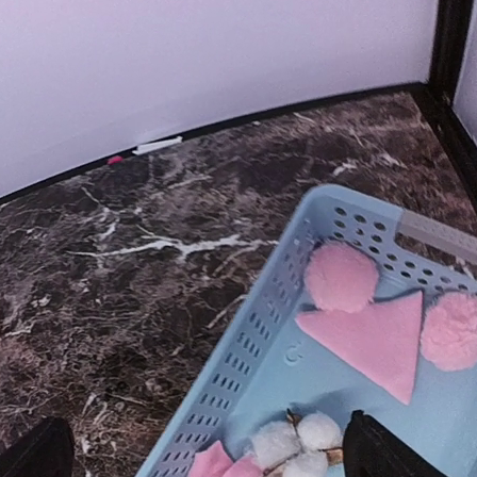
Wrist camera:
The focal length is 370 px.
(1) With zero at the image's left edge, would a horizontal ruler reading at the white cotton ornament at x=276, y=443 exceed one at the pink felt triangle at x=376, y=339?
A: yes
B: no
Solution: B
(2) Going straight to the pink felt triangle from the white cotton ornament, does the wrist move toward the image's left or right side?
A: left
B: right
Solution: B
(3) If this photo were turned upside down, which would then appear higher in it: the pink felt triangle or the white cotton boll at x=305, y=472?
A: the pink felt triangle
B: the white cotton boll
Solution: B
